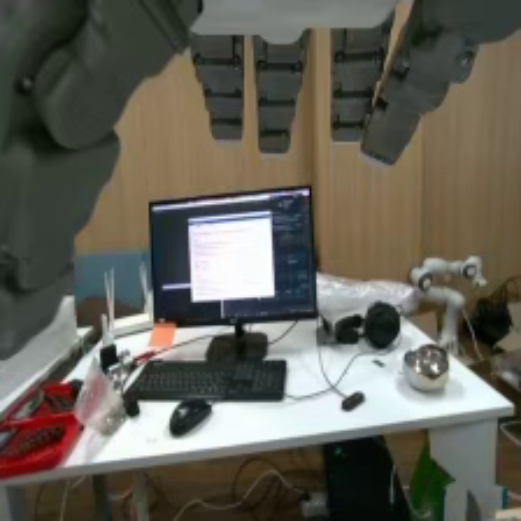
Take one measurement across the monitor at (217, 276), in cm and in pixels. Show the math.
Physical span: about 53.9 cm
Endpoints: (154, 280), (314, 270)
Apparent span = sqrt((314 - 154)^2 + (280 - 270)^2) = 160 px
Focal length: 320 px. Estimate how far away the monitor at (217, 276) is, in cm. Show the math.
Distance from the camera = focal length * physical span / apparent span = 320 * 53.9 / 160 = 107.8 cm
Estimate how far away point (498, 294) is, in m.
2.976
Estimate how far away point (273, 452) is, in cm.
180.3
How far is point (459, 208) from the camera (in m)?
2.930
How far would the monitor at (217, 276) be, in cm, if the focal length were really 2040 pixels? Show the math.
Distance from the camera = focal length * physical span / apparent span = 2040 * 53.9 / 160 = 687.2 cm
